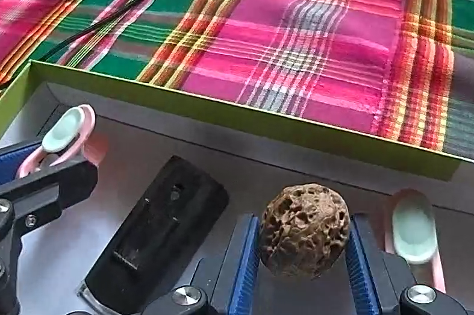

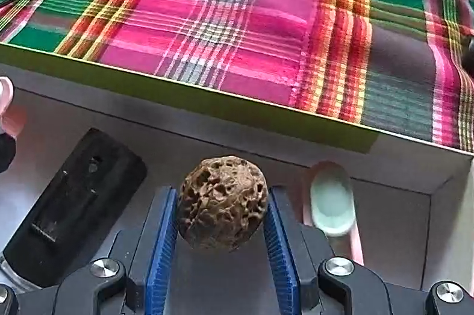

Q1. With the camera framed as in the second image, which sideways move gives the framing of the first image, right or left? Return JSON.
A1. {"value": "left"}

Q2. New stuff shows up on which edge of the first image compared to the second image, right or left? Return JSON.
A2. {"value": "left"}

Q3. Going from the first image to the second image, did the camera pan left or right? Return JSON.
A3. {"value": "right"}

